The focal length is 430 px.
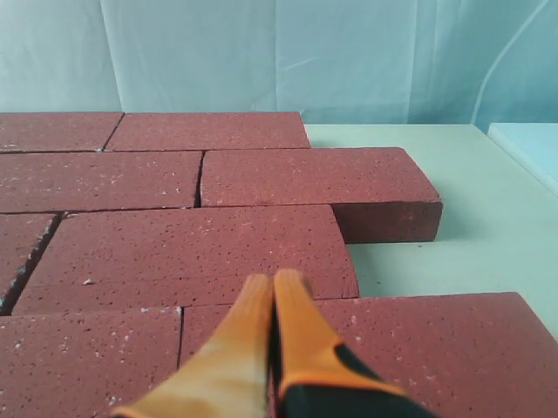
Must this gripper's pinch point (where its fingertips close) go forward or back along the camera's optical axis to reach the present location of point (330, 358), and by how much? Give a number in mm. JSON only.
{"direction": "back", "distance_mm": 44}

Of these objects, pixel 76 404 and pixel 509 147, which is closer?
pixel 76 404

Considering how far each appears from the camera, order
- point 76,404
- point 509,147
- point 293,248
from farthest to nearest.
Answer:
point 509,147, point 293,248, point 76,404

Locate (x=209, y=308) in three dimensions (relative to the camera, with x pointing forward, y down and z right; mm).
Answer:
(291, 80, -46)

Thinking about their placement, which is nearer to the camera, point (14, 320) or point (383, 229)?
point (14, 320)

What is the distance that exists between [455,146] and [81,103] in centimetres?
57.7

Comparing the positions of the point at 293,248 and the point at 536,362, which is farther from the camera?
the point at 293,248

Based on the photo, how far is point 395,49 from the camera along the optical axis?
65.2cm

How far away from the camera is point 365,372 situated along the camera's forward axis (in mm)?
73

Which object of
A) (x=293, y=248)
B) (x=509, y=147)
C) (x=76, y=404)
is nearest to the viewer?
(x=76, y=404)

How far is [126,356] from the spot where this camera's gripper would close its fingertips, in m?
0.177

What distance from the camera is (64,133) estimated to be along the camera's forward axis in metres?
0.522

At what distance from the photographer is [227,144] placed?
1.670ft

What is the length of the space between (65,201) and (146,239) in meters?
0.104

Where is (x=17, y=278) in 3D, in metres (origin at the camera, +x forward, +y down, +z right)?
(0.317, 0.064, -0.190)

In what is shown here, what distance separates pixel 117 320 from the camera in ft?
0.924

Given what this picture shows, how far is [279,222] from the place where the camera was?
379mm

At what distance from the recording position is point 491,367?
0.255 meters

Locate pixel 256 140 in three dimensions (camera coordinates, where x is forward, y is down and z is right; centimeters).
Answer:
(52.0, -6.0, -2.5)

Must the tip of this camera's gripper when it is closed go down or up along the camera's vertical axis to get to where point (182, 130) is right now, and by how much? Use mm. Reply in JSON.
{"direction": "up", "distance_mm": 107}

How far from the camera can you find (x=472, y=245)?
1.447ft

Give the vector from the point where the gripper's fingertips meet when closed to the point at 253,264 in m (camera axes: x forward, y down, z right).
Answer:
(0.212, 0.026, -0.018)

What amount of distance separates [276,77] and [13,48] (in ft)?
1.284

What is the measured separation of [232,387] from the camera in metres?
0.066

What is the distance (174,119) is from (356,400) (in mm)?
539

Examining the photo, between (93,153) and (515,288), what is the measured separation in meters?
0.447

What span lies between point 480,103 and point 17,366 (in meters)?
0.704
